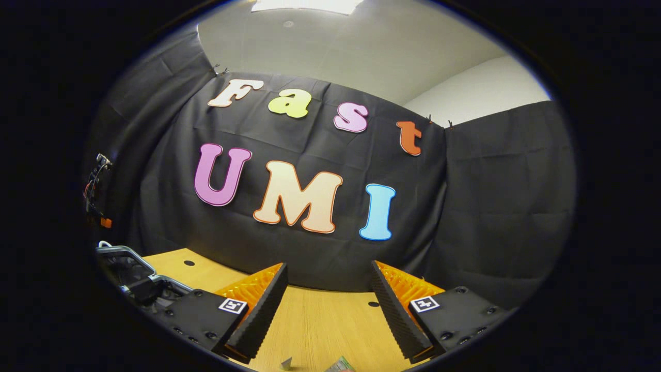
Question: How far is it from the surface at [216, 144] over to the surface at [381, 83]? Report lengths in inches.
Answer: 98.1 in.

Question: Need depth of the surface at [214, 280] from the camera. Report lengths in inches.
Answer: 17.9 in.

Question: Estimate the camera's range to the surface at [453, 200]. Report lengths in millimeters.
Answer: 860 mm.

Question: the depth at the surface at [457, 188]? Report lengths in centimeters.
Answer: 85.3 cm.

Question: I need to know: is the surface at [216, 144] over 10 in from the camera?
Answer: Yes.

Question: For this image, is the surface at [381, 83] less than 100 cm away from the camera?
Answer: No.

